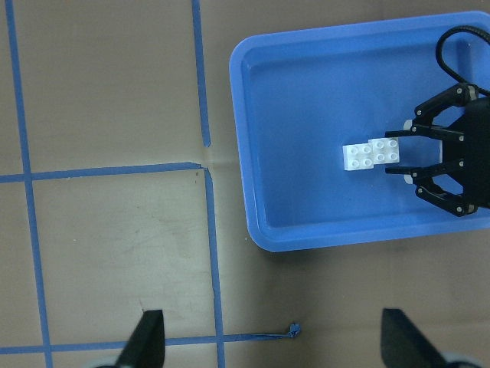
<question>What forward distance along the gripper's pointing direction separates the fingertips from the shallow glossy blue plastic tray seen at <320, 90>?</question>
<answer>318 millimeters or so.</answer>
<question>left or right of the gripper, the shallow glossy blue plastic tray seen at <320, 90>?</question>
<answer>I'd say right.</answer>
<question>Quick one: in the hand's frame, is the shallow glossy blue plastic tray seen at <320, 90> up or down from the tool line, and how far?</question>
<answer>Shift 146 millimeters up.</answer>
